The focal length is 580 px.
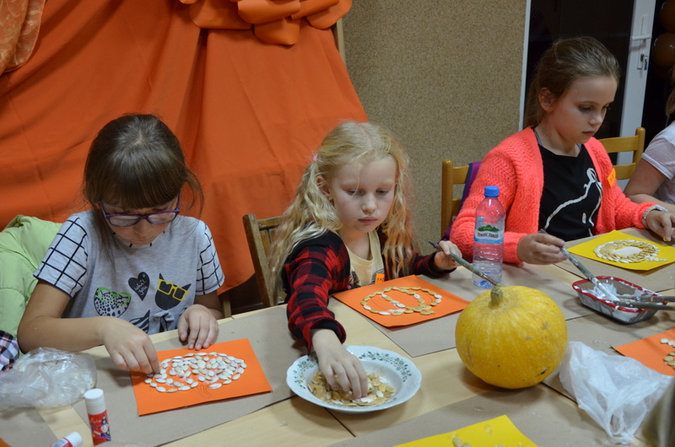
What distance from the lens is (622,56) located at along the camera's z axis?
3504mm

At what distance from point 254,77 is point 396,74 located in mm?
907

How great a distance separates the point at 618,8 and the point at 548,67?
81.3 inches

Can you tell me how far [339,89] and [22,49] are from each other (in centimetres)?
109

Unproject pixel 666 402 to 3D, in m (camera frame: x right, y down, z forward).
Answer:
(0.21, 0.11, 0.37)

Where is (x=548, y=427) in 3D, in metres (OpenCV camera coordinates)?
(0.31, 0.29, 0.84)

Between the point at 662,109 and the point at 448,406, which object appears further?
the point at 662,109

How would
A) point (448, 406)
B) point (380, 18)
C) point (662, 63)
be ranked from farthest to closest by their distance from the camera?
point (662, 63) → point (380, 18) → point (448, 406)

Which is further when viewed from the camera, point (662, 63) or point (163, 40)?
point (662, 63)

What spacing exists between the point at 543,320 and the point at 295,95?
1.48 m

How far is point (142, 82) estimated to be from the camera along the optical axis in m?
1.96

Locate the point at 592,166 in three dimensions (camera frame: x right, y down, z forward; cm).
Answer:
(84, -19, 191)

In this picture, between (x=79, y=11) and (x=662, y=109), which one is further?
(x=662, y=109)

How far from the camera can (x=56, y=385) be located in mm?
919

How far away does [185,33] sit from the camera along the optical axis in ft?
6.53

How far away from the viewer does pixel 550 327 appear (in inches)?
35.3

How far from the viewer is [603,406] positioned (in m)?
0.85

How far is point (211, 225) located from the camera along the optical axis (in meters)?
2.01

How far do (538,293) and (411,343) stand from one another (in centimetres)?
26

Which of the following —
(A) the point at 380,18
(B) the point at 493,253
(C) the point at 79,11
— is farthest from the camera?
(A) the point at 380,18

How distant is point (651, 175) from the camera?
2.02 meters

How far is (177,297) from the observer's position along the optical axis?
1.40m

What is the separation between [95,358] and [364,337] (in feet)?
1.61
